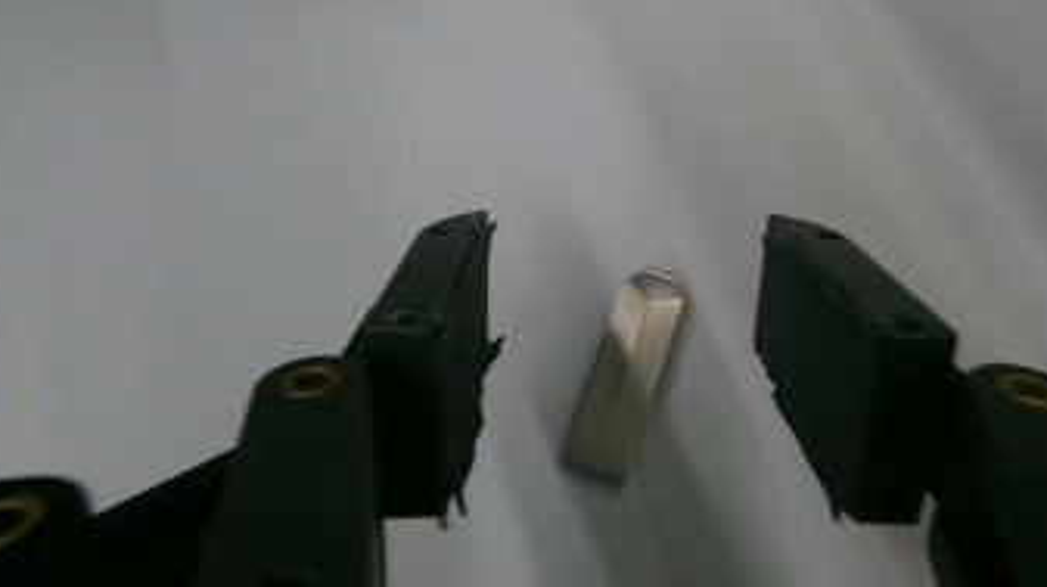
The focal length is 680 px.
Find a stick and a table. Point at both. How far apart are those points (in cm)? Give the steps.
Stick: at (626, 380), depth ≈ 12.2 cm
Table: at (290, 76), depth ≈ 15.8 cm
Difference across the image ≈ 9.8 cm
Depth difference = 15.8 − 12.2 = 3.6 cm
Total distance = √(difference across the image² + depth difference²) = √(9.8² + 3.6²) = 10.4 cm
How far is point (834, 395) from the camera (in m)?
0.075
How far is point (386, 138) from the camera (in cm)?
14.9
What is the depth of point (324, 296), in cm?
13.6
